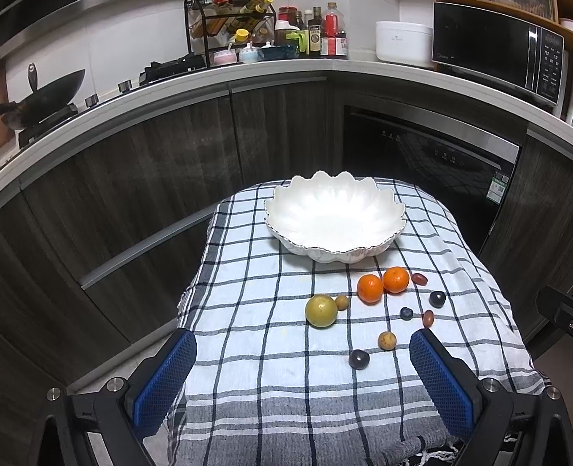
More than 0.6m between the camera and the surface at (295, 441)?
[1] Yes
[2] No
2
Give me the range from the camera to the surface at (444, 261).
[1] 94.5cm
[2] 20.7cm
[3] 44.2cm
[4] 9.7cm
3
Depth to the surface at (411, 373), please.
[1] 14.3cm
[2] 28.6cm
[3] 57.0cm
2
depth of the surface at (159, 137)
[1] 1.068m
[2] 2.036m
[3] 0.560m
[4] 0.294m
3
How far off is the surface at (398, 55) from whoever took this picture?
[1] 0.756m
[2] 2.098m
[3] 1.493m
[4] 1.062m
1
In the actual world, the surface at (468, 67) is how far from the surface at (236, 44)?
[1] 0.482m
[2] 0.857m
2
